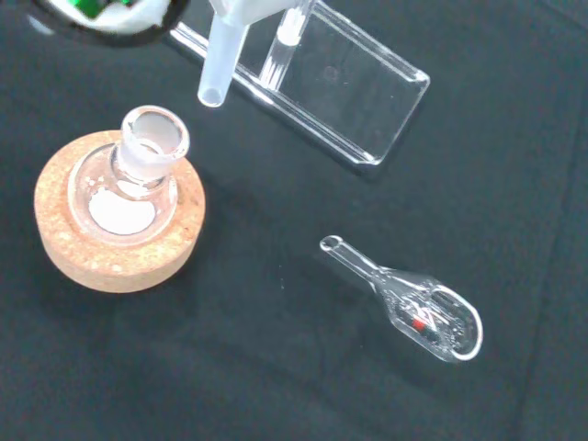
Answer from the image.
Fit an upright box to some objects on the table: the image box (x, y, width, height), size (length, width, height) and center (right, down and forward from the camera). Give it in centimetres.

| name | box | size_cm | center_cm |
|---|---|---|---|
| cork ring stand | [34, 130, 171, 163] | [7.7, 7.1, 3.2] | [-8.8, -0.1, 28.4] |
| glass weighing funnel | [321, 235, 162, 127] | [10.5, 3.1, 2.6] | [6.2, 4.3, 32.3] |

